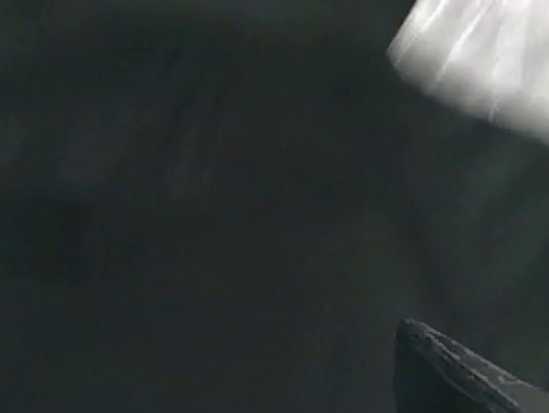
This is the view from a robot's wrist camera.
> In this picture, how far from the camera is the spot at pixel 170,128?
Looks like 8.7 in.
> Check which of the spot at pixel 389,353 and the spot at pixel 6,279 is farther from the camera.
The spot at pixel 389,353, I'd say.
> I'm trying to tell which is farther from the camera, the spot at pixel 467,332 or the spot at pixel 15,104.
That would be the spot at pixel 467,332.
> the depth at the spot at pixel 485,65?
It's roughly 10.4 in from the lens.
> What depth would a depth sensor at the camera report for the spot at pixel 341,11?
Close to 9.3 in.
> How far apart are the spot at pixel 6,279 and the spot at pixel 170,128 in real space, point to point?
Close to 2.7 in.
